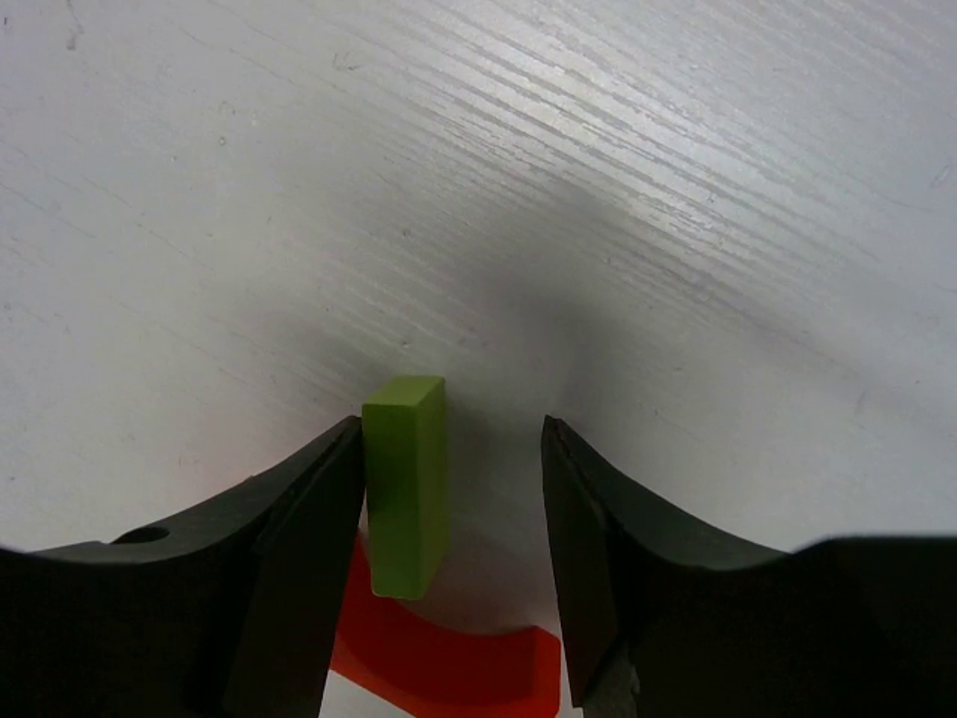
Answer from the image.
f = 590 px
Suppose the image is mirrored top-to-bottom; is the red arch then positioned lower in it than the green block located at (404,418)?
no
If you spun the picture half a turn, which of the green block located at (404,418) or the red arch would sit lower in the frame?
the green block
